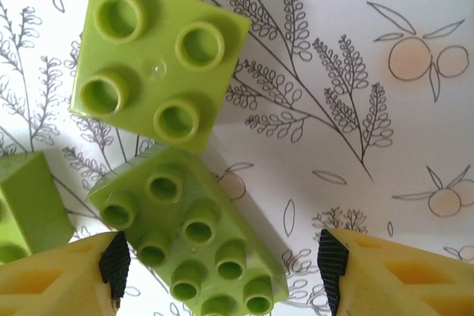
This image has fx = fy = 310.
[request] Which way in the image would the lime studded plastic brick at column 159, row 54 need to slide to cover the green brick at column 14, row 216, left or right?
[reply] Left
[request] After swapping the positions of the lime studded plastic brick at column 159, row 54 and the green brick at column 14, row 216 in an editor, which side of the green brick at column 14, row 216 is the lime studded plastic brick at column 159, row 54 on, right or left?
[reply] Left
